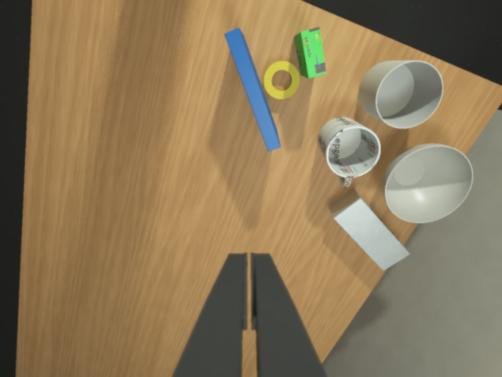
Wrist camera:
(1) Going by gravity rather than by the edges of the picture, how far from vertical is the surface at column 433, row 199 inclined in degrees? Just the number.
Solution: 33
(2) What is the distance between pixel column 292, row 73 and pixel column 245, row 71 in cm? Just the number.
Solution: 11.9
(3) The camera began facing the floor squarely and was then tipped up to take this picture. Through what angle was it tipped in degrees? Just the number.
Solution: 24
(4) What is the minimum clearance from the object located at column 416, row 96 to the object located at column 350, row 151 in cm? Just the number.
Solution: 2.0
